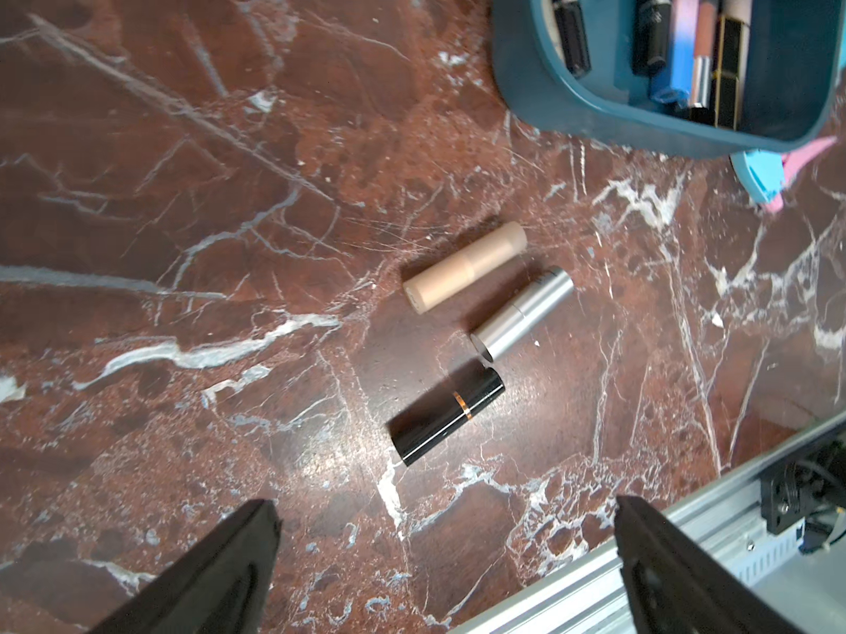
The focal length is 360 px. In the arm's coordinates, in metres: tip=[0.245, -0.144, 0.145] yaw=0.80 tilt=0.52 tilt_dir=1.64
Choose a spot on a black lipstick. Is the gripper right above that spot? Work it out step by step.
Black lipstick: at (446, 416)
Going straight down, the gripper lands at: (366, 383)
Error right in the image ≈ 0.046 m
Error up in the image ≈ -0.020 m
Image right, in the arm's axes = (cos(yaw), sin(yaw)) = (cos(0.80), sin(0.80)) = (0.697, 0.717)
Image up, in the arm's axes = (-sin(yaw), cos(yaw)) = (-0.717, 0.697)
Move = error right × image right + error up × image up = 0.046 × (0.697, 0.717) + (-0.020) × (-0.717, 0.697) = (0.046, 0.019) m
Goal = tip + move = (0.245, -0.144) + (0.046, 0.019) = (0.291, -0.125) m
Length of the move = √(0.046² + 0.019²) = 0.050 m
Lined up (within 0.02 m)? 0.050 ≥ 0.02, so no
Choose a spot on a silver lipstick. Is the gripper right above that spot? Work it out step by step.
Silver lipstick: at (523, 312)
Going straight down, the gripper lands at: (366, 383)
Error right in the image ≈ 0.098 m
Error up in the image ≈ 0.040 m
Image right, in the arm's axes = (cos(yaw), sin(yaw)) = (cos(0.80), sin(0.80)) = (0.697, 0.717)
Image up, in the arm's axes = (-sin(yaw), cos(yaw)) = (-0.717, 0.697)
Move = error right × image right + error up × image up = 0.098 × (0.697, 0.717) + 0.040 × (-0.717, 0.697) = (0.040, 0.098) m
Goal = tip + move = (0.245, -0.144) + (0.040, 0.098) = (0.285, -0.046) m
Length of the move = √(0.040² + 0.098²) = 0.106 m
Lined up (within 0.02 m)? 0.106 ≥ 0.02, so no
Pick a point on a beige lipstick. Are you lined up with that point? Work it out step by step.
Beige lipstick: at (465, 267)
Going straight down, the gripper lands at: (366, 383)
Error right in the image ≈ 0.058 m
Error up in the image ≈ 0.066 m
Image right, in the arm's axes = (cos(yaw), sin(yaw)) = (cos(0.80), sin(0.80)) = (0.697, 0.717)
Image up, in the arm's axes = (-sin(yaw), cos(yaw)) = (-0.717, 0.697)
Move = error right × image right + error up × image up = 0.058 × (0.697, 0.717) + 0.066 × (-0.717, 0.697) = (-0.007, 0.088) m
Goal = tip + move = (0.245, -0.144) + (-0.007, 0.088) = (0.238, -0.056) m
Length of the move = √((-0.007)² + 0.088²) = 0.088 m
Lined up (within 0.02 m)? 0.088 ≥ 0.02, so no
